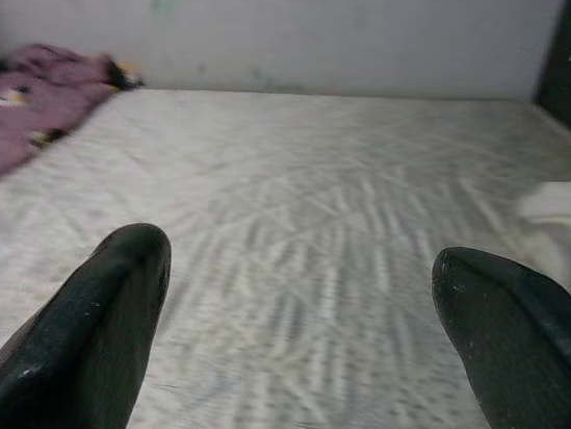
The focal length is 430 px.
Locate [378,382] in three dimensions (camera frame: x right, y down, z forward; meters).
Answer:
(0.101, 0.185, 0.460)

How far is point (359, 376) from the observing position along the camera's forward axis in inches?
18.41

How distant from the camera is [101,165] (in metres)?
0.941

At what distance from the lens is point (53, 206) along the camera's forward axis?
789mm

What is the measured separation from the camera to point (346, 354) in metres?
0.493

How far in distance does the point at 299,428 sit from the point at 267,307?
0.570 ft

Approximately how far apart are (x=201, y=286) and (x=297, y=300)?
0.453 ft

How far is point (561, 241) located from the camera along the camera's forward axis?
55.9 centimetres

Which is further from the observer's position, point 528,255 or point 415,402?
point 528,255

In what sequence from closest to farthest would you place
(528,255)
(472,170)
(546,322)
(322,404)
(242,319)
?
1. (546,322)
2. (322,404)
3. (242,319)
4. (528,255)
5. (472,170)

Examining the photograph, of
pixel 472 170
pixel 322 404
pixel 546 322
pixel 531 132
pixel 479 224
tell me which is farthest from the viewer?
pixel 531 132

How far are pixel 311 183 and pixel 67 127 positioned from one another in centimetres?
69.6

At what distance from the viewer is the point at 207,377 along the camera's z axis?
46.3 centimetres

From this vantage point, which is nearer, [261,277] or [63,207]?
[261,277]

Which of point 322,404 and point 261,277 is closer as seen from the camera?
point 322,404

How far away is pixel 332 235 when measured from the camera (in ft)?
2.313

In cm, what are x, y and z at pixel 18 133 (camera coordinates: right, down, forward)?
(-65.9, -19.9, 103.2)

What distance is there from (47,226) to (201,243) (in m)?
0.285

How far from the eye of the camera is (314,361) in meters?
0.484

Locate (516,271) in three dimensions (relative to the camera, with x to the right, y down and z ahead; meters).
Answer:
(0.043, 0.011, 0.080)

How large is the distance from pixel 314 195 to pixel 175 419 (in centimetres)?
49.8

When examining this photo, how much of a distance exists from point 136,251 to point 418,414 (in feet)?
1.410

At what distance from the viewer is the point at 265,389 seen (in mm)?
450
